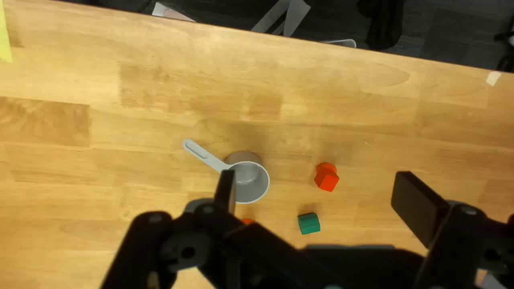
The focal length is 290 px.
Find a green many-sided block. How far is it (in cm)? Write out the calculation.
Position in the image: (307, 220)
Endpoints: (299, 225), (318, 221)
Apparent size = sqrt((318 - 299)**2 + (225 - 221)**2) = 19 px
True size ~ 4.1 cm
Depth = focal length * true size / apparent size = 290 * 4.1 / 19 = 62.6 cm
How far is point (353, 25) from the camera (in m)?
1.33
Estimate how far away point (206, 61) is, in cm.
47.7
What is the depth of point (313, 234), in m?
0.66
